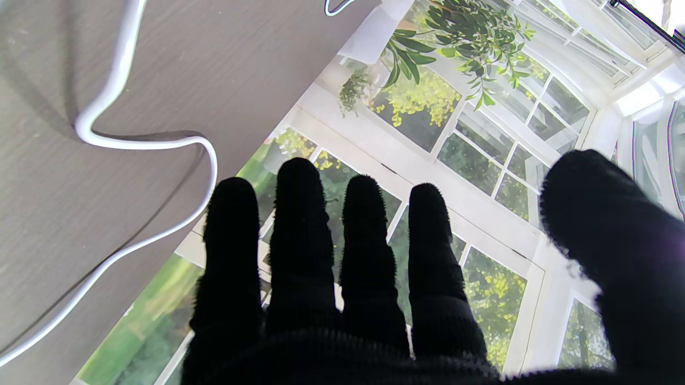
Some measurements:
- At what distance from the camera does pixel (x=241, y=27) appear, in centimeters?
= 26.3
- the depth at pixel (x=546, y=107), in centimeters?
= 78.5
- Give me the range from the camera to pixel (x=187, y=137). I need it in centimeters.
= 28.9
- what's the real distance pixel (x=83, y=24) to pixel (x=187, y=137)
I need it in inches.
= 6.0
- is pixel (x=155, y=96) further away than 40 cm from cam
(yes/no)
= No
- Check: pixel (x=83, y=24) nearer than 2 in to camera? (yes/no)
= No
